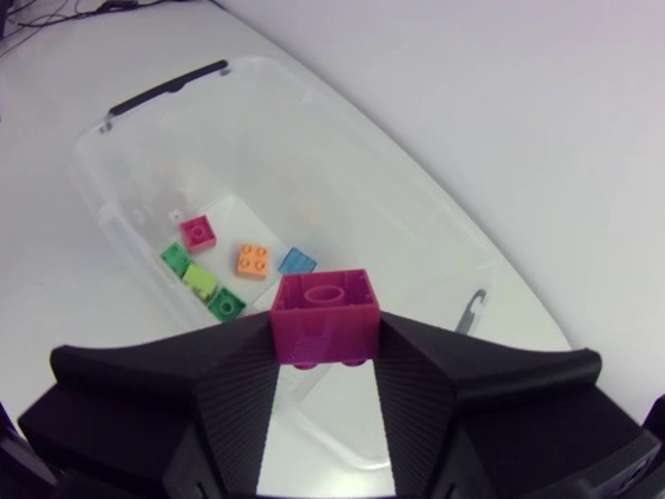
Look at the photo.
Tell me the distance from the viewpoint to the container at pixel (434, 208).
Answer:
about 9.1 inches
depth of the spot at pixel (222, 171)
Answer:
about 12.7 inches
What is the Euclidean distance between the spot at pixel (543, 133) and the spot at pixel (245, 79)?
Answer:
about 15.4 inches
